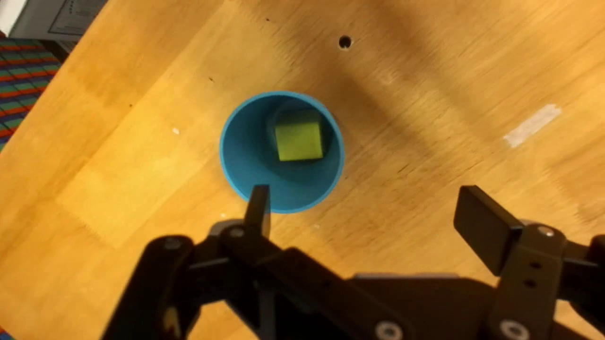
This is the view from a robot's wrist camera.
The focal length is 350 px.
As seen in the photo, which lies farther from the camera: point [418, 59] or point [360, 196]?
Point [360, 196].
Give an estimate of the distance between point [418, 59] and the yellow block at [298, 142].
10.6 cm.
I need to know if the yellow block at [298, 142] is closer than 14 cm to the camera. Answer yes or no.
No.
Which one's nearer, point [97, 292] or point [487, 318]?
Point [487, 318].
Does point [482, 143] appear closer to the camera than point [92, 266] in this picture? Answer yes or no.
Yes.
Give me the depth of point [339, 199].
29.9 cm.
